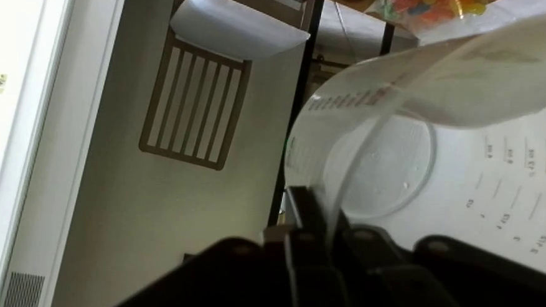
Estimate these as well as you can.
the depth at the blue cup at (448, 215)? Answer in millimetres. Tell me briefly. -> The camera can't see the blue cup from here.
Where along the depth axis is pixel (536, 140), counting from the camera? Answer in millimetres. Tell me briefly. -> I'd say 191 millimetres.
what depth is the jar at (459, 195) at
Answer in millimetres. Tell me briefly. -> Around 209 millimetres.
